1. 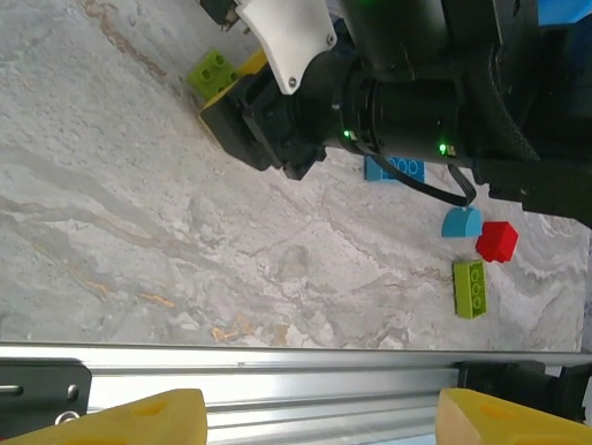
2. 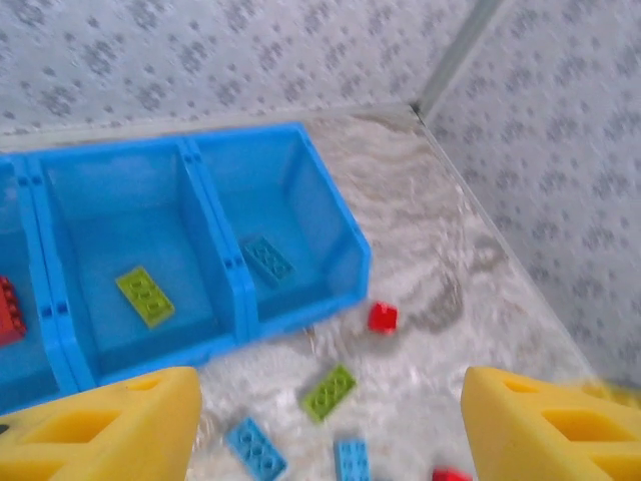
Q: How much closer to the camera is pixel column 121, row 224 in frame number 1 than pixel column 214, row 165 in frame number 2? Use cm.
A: 18.6 centimetres
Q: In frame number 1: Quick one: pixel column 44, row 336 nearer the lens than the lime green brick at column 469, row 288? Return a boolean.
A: True
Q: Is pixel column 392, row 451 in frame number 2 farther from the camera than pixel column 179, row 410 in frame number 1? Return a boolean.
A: True
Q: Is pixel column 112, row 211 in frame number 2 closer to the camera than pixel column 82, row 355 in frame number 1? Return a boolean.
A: False
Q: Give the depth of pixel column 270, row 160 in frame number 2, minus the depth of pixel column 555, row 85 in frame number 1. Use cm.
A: 35.3 centimetres
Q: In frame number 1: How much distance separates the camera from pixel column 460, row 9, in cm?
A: Roughly 17.2 centimetres
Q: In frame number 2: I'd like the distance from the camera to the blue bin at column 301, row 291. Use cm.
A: Roughly 51.4 centimetres
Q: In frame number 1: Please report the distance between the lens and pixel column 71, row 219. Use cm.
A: Roughly 28.9 centimetres
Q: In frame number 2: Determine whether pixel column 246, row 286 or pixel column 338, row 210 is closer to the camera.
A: Pixel column 246, row 286
